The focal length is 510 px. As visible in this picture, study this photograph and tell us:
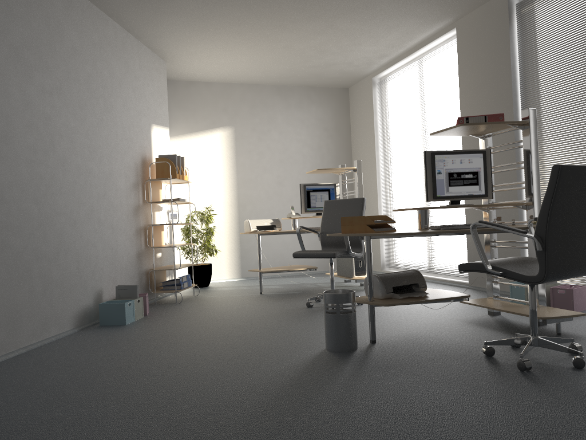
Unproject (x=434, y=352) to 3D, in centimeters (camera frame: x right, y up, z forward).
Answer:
(86, -80, 308)

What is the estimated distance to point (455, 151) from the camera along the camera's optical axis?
12.4 feet

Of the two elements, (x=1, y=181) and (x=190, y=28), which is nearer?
(x=1, y=181)

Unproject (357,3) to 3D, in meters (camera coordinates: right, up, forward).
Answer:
(0.65, 2.17, 5.08)

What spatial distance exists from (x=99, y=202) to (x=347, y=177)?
4.48m

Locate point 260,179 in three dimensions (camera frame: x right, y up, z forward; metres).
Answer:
(-0.50, 0.63, 7.83)

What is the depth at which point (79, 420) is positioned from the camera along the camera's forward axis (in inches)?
88.2

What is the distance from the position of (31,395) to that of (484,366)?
7.85ft

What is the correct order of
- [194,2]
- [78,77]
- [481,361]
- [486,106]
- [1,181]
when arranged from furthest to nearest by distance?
[486,106] > [194,2] > [78,77] > [1,181] > [481,361]

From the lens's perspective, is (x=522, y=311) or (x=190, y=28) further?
(x=190, y=28)

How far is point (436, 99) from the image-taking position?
6413mm

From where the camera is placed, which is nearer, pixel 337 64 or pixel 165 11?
pixel 165 11

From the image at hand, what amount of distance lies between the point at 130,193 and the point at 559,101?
427 cm

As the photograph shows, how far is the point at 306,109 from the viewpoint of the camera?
8.10m

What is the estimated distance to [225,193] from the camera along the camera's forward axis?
765 centimetres

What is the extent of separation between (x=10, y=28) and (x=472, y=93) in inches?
172

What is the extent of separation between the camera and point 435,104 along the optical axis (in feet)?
21.1

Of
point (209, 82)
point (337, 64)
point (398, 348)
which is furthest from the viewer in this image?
point (209, 82)

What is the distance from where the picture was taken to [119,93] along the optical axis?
17.3ft

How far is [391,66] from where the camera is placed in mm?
7067

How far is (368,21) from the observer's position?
18.3 feet

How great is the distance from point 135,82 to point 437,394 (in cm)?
475

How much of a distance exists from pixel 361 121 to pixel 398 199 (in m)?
1.44
